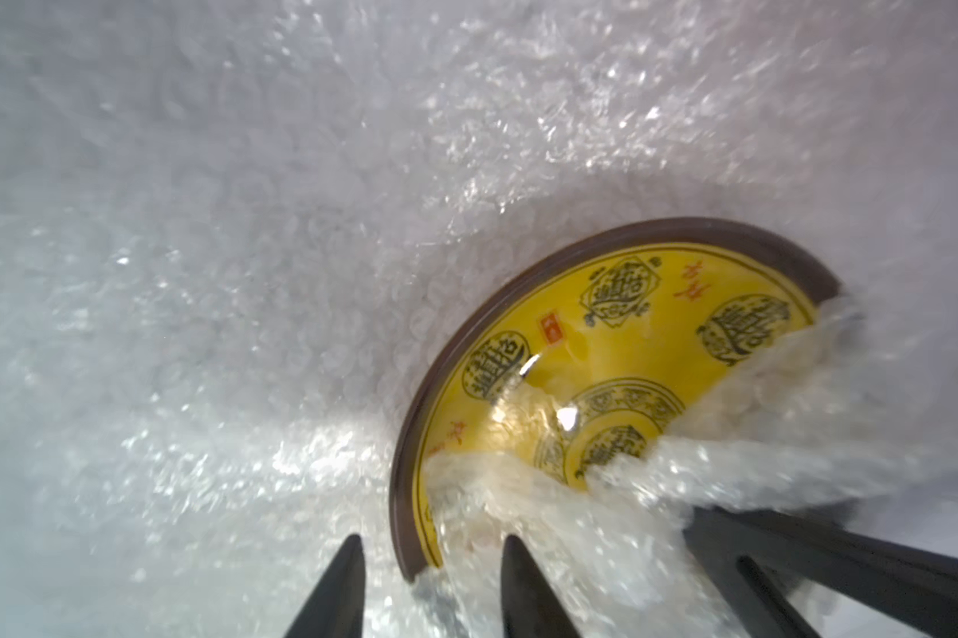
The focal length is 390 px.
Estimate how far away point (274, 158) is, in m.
0.103
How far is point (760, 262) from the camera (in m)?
0.111
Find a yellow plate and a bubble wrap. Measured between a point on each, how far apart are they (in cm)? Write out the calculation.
Yellow plate: pixel (566, 375), depth: about 12.0 cm
Bubble wrap: pixel (219, 201), depth: about 10.5 cm
Offset across the image: about 11.0 cm
Depth offset = 12.0 - 10.5 = 1.5 cm
Distance = sqrt(offset across the image^2 + depth offset^2) = sqrt(11.0^2 + 1.5^2) = 11.1 cm
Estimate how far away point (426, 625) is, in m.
0.147
